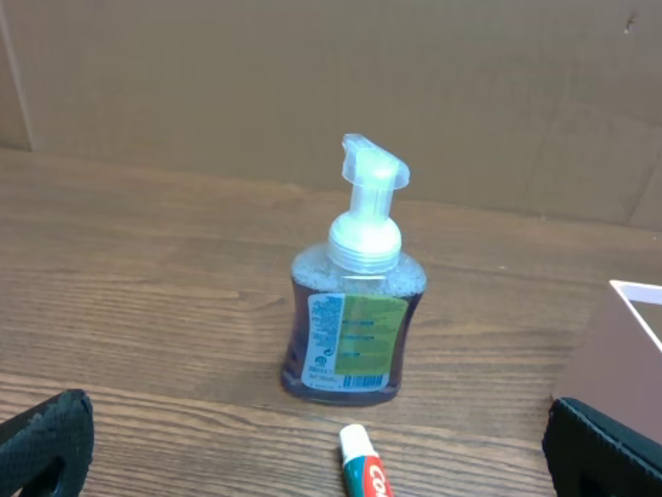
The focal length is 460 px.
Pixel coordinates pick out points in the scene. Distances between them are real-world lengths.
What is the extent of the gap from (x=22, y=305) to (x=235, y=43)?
0.36 meters

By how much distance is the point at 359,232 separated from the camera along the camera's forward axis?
0.845 feet

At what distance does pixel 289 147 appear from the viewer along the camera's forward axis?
0.59 meters

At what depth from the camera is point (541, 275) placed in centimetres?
49.0

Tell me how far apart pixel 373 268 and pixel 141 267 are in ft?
0.85

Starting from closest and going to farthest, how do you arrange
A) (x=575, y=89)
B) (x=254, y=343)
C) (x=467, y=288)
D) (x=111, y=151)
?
(x=254, y=343) < (x=467, y=288) < (x=575, y=89) < (x=111, y=151)

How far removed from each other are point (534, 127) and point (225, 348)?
451mm

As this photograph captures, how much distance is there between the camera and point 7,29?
534 mm

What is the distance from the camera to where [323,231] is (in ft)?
1.70

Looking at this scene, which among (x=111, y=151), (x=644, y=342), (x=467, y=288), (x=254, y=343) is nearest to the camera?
(x=644, y=342)

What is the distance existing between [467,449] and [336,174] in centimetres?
39.5

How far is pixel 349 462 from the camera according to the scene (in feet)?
0.84

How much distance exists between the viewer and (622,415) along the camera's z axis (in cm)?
25.8

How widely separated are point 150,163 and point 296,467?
1.560ft

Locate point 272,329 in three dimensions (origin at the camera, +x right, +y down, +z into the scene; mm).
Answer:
(-47, 65, 370)

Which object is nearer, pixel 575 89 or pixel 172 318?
pixel 172 318

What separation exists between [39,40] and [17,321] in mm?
373

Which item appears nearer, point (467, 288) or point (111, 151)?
point (467, 288)

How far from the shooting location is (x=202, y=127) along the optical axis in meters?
0.58

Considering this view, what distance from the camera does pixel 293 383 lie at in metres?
0.31

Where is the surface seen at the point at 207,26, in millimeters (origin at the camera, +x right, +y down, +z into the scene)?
(-141, -252, 522)

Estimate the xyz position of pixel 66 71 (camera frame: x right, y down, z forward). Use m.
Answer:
(-0.324, -0.216, 0.557)

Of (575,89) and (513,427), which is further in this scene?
(575,89)
